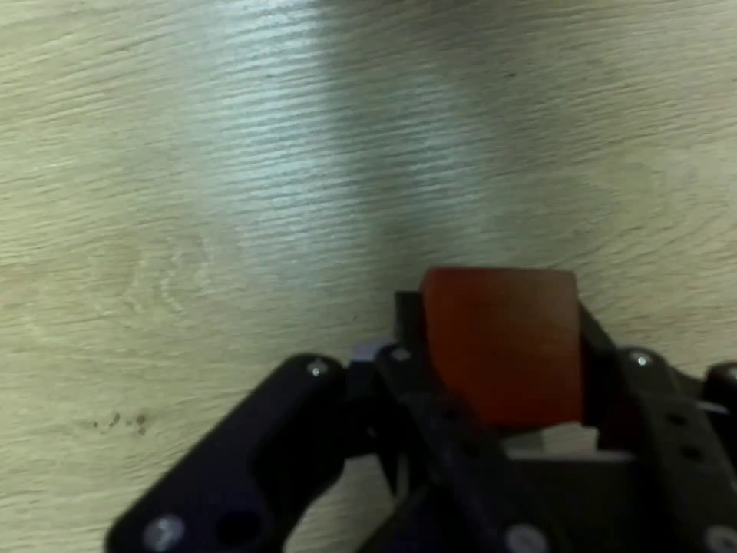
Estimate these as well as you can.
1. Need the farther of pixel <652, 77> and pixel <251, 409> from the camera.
Pixel <652, 77>
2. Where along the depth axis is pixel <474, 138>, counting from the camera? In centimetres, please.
About 25 centimeters
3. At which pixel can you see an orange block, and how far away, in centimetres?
<506, 345>, 14 centimeters
